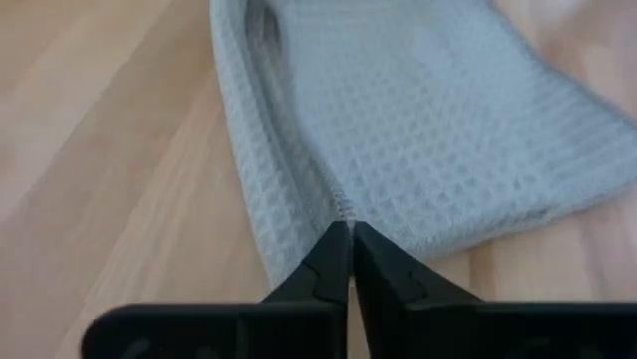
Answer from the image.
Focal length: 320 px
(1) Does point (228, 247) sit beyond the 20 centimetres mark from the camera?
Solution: no
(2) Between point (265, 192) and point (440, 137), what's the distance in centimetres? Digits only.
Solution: 8.4
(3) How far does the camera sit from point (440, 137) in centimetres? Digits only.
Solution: 14.8
